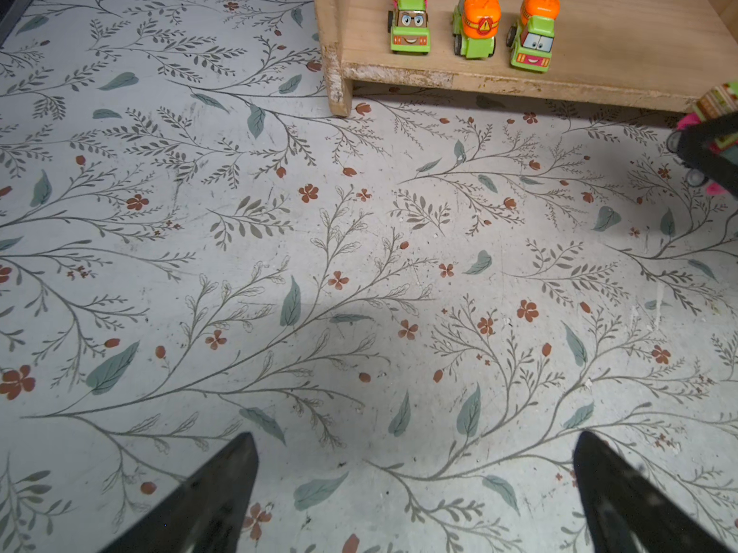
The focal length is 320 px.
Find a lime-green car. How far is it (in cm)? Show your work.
Pixel: (409, 33)
Opposite edges: (388, 24), (427, 24)
Span in pixels = 427 - 388 = 39 px
True span ≈ 2.9 cm
Distance from the camera = focal length × true span / span in pixels = 320 × 2.9 / 39 = 23.8 cm
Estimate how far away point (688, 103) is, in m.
0.27
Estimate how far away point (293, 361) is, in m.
0.21
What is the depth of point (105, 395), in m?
0.19
